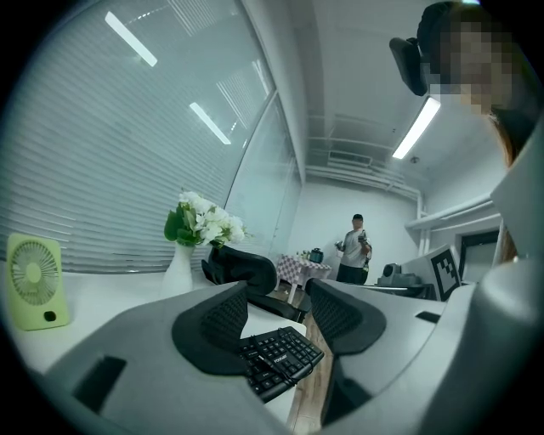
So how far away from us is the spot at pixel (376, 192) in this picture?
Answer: ~6.9 ft
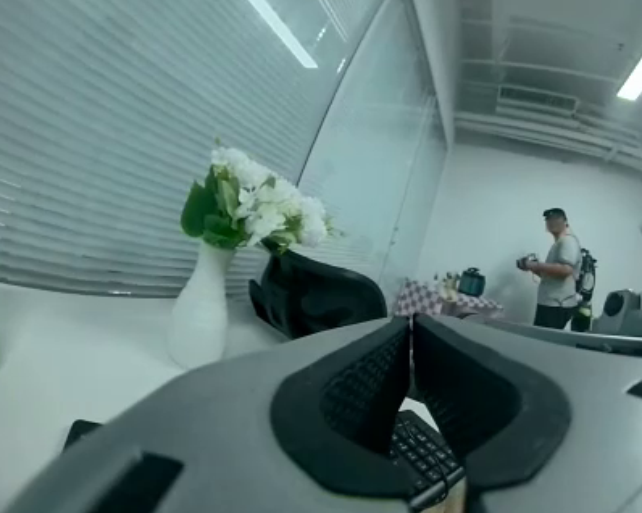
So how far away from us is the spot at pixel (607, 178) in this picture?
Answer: ~3.9 ft
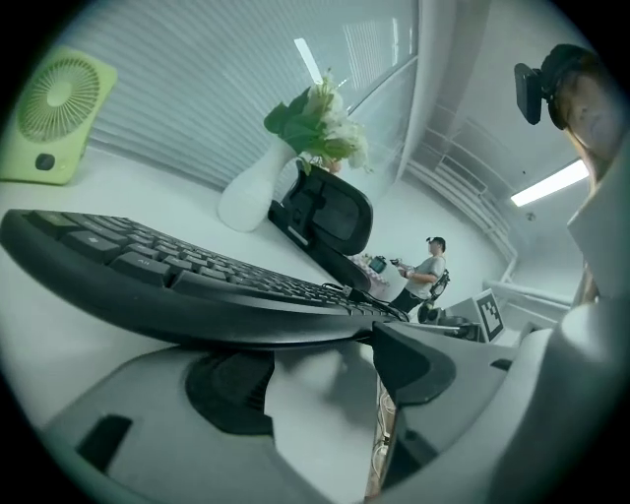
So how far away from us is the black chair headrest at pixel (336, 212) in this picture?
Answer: ~1.3 ft
